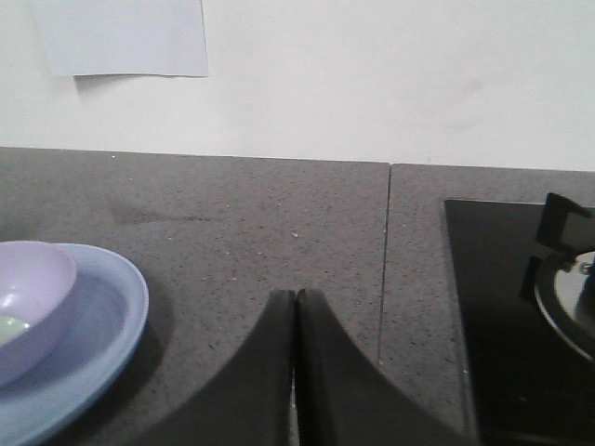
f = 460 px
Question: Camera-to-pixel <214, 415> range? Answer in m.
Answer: 0.064 m

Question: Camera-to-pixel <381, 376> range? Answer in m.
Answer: 0.080 m

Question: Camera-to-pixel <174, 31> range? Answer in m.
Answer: 0.573 m

